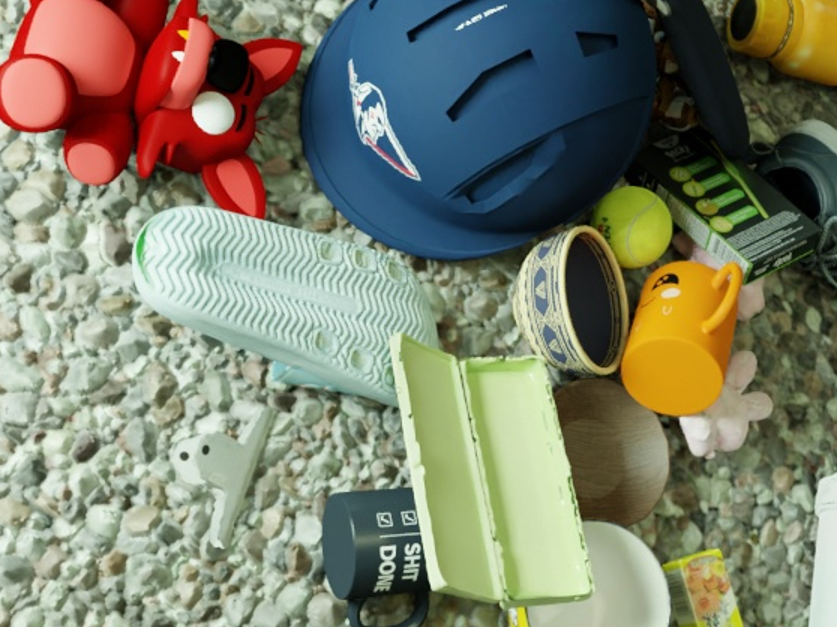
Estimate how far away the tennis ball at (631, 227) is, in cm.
109.4
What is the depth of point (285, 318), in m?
0.906
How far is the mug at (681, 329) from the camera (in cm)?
105.0
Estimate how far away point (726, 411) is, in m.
1.073
